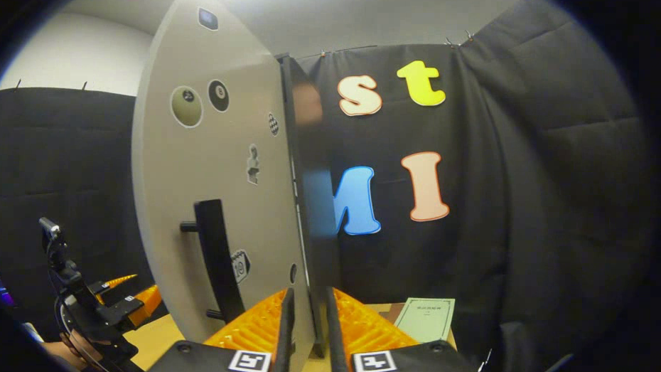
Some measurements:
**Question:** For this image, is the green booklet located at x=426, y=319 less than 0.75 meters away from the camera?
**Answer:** yes

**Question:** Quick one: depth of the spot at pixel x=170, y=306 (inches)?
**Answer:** 4.2

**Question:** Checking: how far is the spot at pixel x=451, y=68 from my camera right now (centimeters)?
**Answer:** 81.1

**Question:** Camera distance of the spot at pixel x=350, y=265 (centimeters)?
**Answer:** 83.2

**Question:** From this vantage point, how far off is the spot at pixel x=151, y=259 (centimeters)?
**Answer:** 10.7

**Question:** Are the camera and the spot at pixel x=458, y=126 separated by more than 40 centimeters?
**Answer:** yes

